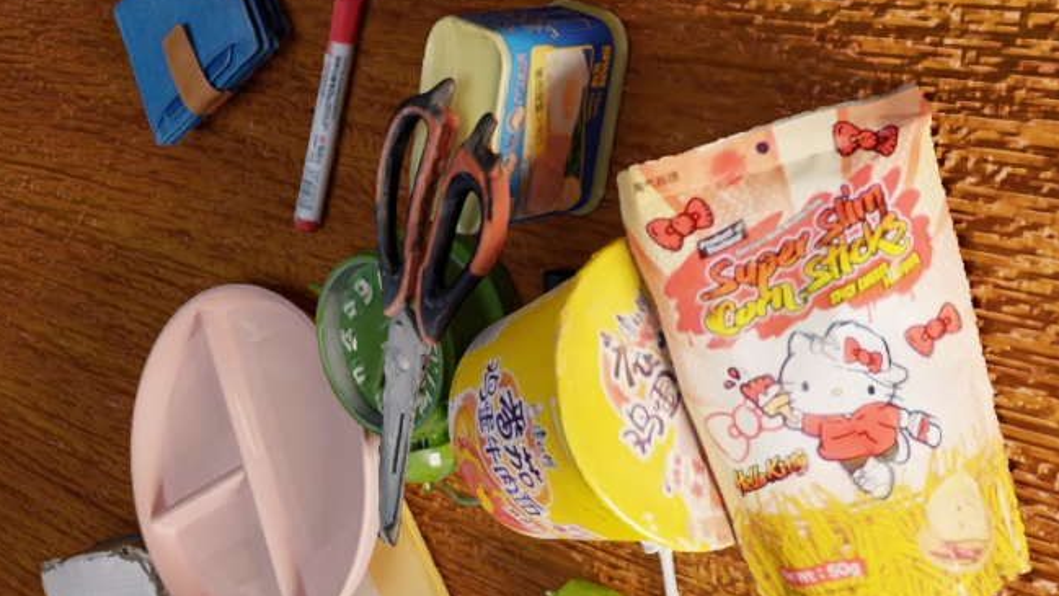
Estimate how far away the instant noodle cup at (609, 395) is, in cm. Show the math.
Opposite edges: (608, 244), (715, 551)
Actual size ≈ 14.6 cm
Apparent size = √((715 − 608)² + (551 − 244)²) = 325 px
Focal length ≈ 1500 px
Depth = focal length × actual size / apparent size = 1500 × 14.6 / 325 = 67.4 cm
